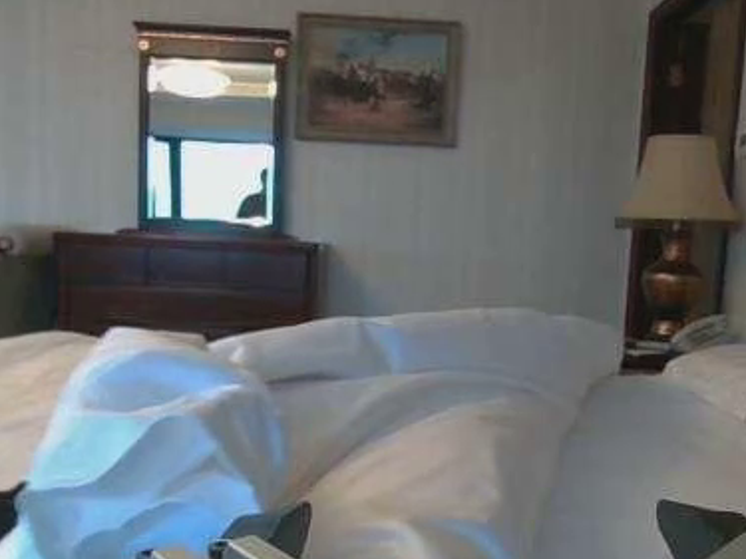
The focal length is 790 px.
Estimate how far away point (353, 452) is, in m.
0.798
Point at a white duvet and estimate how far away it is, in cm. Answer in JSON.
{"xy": [414, 426], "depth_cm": 84.3}
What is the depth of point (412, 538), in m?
0.579
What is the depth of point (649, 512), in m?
1.067
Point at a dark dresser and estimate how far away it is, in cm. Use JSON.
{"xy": [211, 287], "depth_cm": 348.1}
